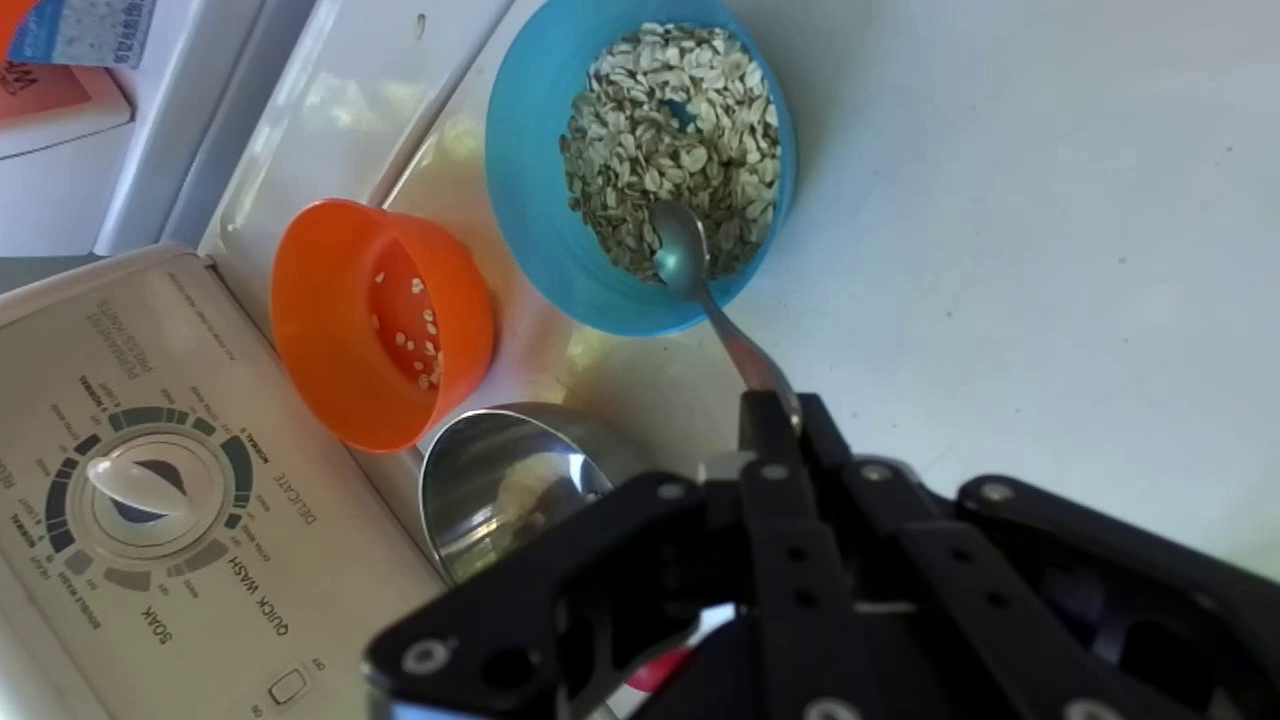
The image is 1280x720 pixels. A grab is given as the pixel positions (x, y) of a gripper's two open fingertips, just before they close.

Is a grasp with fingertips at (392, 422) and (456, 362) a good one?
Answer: No

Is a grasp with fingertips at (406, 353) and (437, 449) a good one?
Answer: Yes

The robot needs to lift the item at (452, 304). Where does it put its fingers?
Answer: [[403, 333], [442, 452]]

